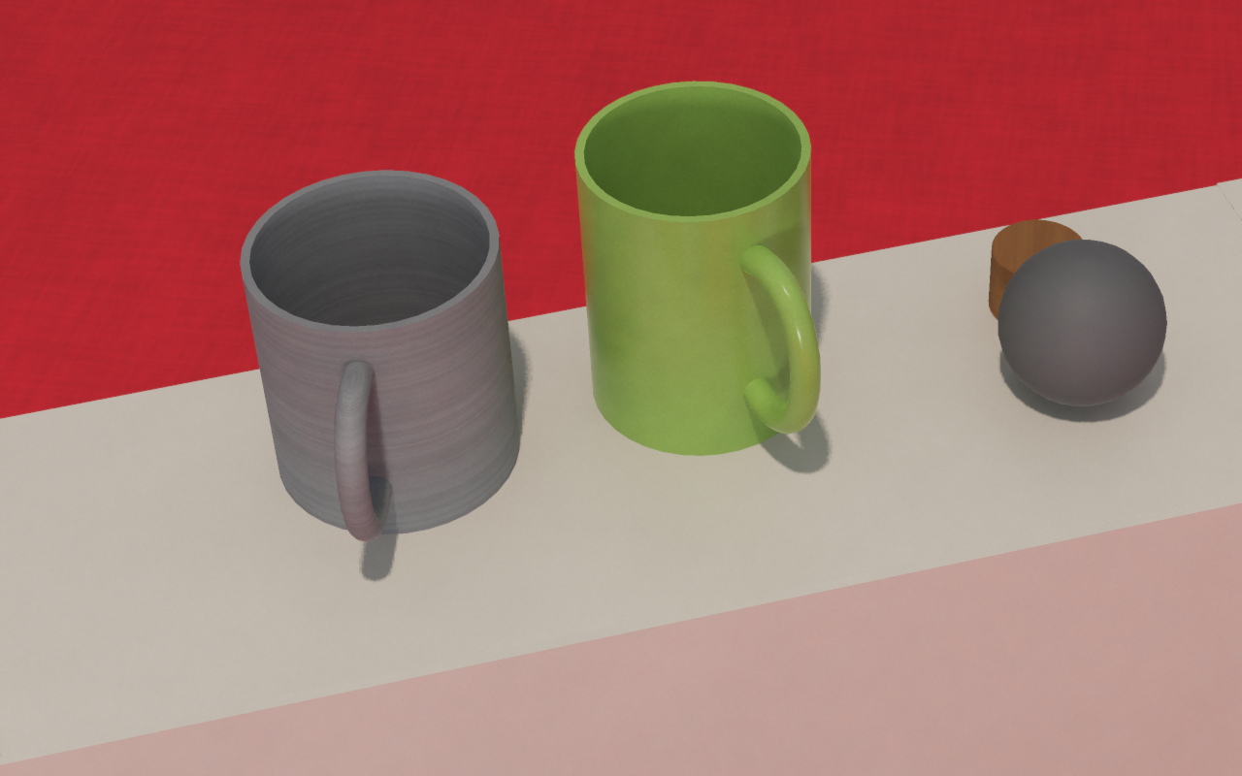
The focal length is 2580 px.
Prompt: distance from camera to the ball at column 1082, row 322 (cm)? Reply in plain English.
Response: Somewhere near 85.0 cm.

Prompt: distance from camera to the mug at column 701, row 275 (cm)? Reply in plain English.
Response: Somewhere near 82.7 cm.

Prompt: distance from camera to pixel column 217, row 769 (cm)? Reply in plain English.
Response: Somewhere near 81.6 cm.

